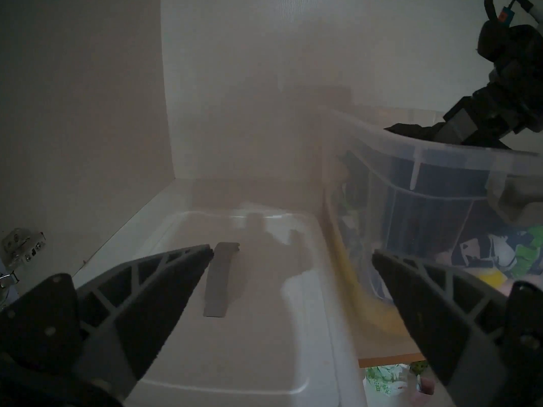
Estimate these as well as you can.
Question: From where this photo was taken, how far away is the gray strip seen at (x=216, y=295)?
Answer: I'd estimate 27.2 cm.

